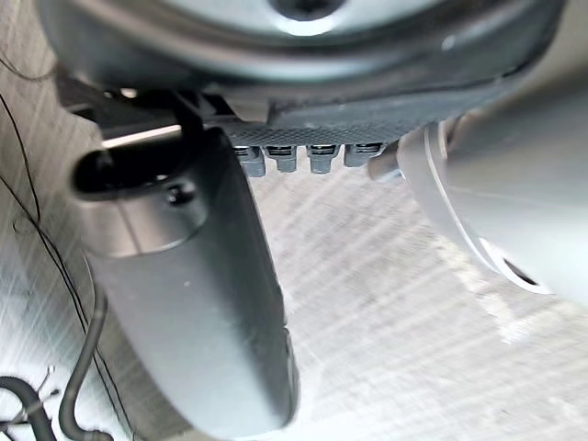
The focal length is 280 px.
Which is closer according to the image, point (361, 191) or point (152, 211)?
point (152, 211)

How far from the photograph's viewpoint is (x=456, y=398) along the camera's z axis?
0.730m

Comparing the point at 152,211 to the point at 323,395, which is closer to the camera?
the point at 152,211

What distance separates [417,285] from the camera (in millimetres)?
658

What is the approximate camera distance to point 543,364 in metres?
0.620

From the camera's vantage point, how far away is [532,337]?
60.8cm

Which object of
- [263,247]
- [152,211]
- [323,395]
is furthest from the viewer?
[323,395]

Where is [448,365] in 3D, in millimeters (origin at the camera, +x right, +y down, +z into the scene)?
(379, 356, 703)

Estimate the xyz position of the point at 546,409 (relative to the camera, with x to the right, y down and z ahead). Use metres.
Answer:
(0.598, 0.447, 0.655)

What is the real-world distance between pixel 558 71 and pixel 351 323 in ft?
2.473

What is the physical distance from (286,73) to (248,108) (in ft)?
0.047

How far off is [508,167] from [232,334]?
102 millimetres

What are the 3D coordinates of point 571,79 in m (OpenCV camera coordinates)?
(0.080, -0.043, 0.080)

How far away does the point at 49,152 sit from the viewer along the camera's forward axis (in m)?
0.901

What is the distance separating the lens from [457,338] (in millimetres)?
671

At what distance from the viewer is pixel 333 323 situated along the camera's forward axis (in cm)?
78.4

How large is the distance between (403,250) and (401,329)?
0.731ft

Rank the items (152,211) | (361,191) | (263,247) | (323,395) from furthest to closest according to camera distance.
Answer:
(323,395)
(361,191)
(263,247)
(152,211)

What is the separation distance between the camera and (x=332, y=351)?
2.692 feet

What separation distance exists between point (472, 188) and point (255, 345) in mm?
102

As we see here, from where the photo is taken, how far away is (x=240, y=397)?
0.223 feet

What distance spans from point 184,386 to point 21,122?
1272 millimetres

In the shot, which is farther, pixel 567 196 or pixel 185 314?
pixel 567 196
